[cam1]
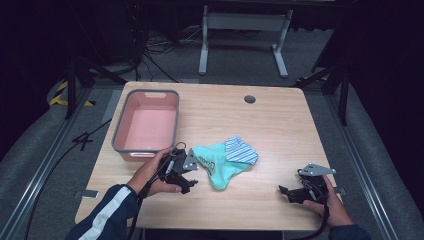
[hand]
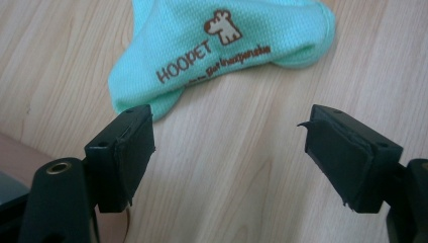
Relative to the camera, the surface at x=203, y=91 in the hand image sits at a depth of 17.3 cm.
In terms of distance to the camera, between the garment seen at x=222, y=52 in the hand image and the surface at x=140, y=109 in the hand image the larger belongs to the garment seen at x=222, y=52 in the hand image.
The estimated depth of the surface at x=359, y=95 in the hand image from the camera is 14.7 cm.
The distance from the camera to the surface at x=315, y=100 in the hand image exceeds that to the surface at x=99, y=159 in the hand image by 8.3 cm.
